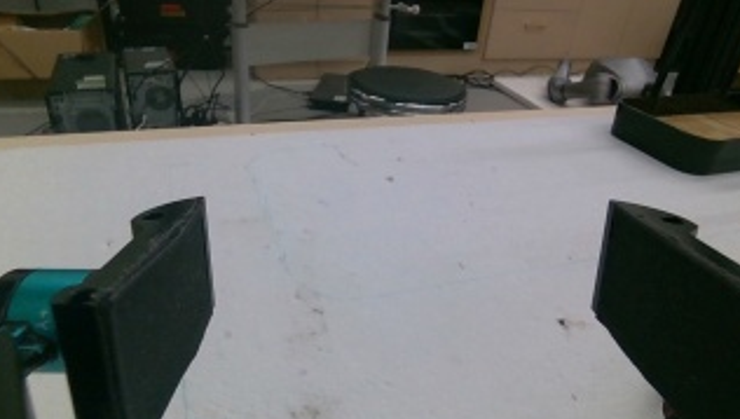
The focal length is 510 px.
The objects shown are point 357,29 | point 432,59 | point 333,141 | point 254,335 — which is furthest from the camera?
point 432,59

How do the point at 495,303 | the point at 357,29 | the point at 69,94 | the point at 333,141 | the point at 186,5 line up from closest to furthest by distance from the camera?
1. the point at 495,303
2. the point at 333,141
3. the point at 69,94
4. the point at 357,29
5. the point at 186,5

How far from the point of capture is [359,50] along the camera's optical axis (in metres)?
2.04

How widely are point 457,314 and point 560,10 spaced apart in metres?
3.13

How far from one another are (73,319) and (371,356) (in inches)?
6.44

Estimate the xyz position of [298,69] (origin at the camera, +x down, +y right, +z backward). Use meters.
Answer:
(-0.720, -0.368, -2.584)

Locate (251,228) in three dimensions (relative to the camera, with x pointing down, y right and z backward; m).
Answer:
(0.011, -0.068, -0.289)

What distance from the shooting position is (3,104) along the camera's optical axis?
208.2 cm

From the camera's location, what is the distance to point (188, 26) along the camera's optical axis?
252.1 centimetres

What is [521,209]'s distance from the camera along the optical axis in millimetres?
334

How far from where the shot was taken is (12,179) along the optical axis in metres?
0.31

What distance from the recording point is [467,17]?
2.79 meters

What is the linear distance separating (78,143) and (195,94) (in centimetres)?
210.6

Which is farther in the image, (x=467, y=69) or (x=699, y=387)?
(x=467, y=69)

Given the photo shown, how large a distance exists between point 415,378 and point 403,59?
2.73 m

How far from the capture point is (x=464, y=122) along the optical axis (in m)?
0.47

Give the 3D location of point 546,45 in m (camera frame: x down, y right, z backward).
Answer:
(-0.973, 1.045, -3.028)

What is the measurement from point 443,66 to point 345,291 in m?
2.79

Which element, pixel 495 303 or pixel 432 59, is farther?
pixel 432 59

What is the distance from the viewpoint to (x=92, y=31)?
7.135ft

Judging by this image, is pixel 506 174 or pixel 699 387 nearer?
pixel 699 387

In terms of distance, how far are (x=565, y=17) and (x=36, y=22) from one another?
2.76 meters

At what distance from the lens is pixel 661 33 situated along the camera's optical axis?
326.3cm
